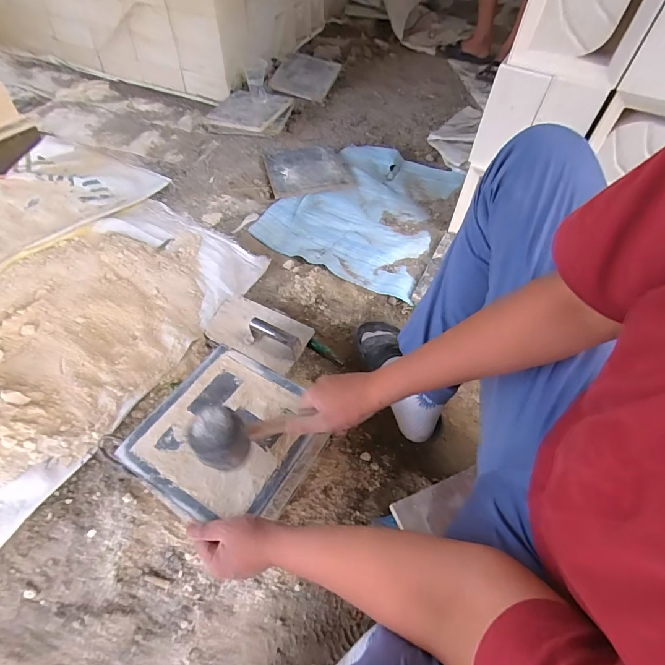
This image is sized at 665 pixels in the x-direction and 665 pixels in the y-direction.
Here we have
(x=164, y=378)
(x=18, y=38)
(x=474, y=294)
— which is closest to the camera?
(x=474, y=294)

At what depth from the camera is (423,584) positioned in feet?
0.997

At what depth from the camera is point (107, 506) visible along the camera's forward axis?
642 mm

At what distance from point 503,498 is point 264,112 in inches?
55.11

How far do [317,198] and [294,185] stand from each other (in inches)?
3.23

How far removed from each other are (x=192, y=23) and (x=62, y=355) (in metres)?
1.163

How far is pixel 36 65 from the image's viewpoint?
1.521 meters

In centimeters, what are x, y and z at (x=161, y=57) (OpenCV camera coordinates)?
(-62.5, -100.5, 140.3)

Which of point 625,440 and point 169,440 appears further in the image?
point 169,440

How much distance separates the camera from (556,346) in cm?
39.9

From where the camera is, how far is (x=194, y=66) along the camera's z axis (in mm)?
1383

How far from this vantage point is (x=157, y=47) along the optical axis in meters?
1.377

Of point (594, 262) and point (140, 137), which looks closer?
point (594, 262)

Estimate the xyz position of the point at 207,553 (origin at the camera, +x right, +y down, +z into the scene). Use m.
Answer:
(-0.163, 0.289, 0.504)

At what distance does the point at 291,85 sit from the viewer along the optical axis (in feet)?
5.139

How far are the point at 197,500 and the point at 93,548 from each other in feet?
0.729

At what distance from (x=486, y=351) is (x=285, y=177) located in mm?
957

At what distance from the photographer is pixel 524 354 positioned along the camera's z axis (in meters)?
0.413

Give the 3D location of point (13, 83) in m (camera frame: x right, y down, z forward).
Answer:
(-1.214, -0.949, 1.470)

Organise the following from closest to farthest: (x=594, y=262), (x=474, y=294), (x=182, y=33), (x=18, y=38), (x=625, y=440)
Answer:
(x=625, y=440) → (x=594, y=262) → (x=474, y=294) → (x=182, y=33) → (x=18, y=38)

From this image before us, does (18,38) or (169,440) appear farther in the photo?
(18,38)

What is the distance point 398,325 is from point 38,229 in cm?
95.5

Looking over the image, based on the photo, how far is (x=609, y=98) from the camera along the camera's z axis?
0.741 meters
